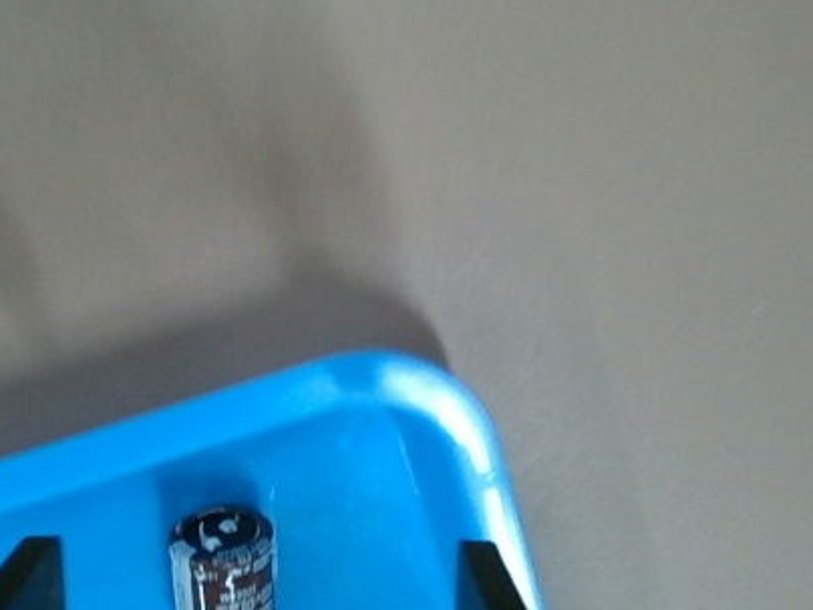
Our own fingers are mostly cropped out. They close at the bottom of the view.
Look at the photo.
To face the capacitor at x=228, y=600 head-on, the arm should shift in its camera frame down.
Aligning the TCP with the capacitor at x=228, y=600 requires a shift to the left.
